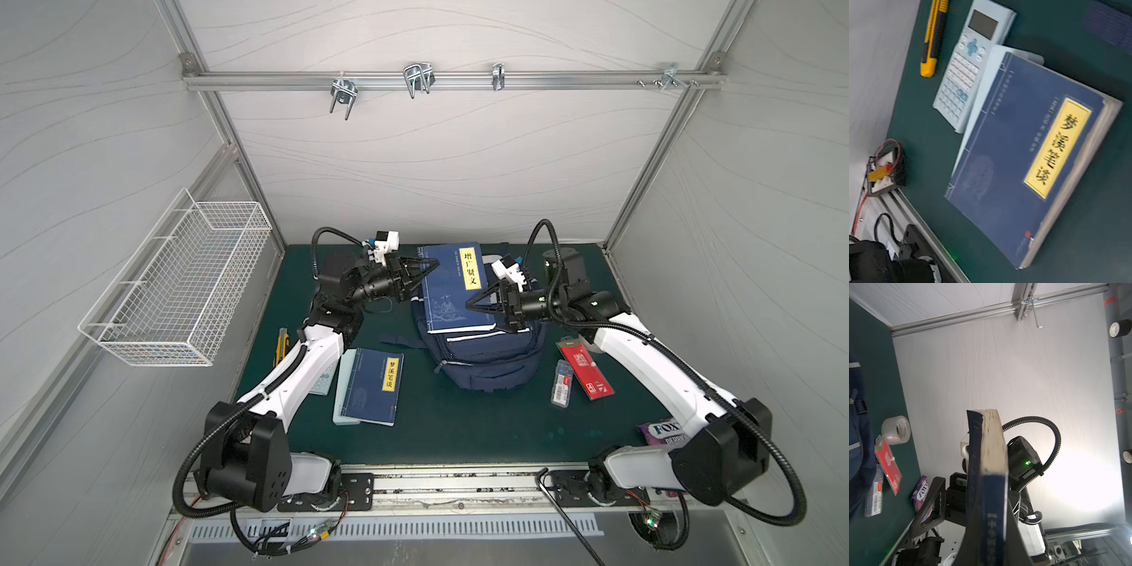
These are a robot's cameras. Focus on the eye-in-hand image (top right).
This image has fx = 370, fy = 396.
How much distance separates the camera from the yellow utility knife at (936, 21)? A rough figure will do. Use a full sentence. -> The distance from the camera to the yellow utility knife at (936, 21) comes out to 0.62 m.
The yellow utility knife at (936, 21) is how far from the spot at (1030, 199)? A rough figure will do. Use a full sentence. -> A string stretched from the spot at (1030, 199) to the yellow utility knife at (936, 21) would measure 0.33 m.
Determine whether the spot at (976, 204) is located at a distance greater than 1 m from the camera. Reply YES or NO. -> NO
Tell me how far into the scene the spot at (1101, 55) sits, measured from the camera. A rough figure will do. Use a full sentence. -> From the lens, the spot at (1101, 55) is about 0.42 m away.
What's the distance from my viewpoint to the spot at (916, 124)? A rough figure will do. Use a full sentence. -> In this image, the depth of the spot at (916, 124) is roughly 0.66 m.
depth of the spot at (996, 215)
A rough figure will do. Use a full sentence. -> The range from the camera to the spot at (996, 215) is 0.46 m.
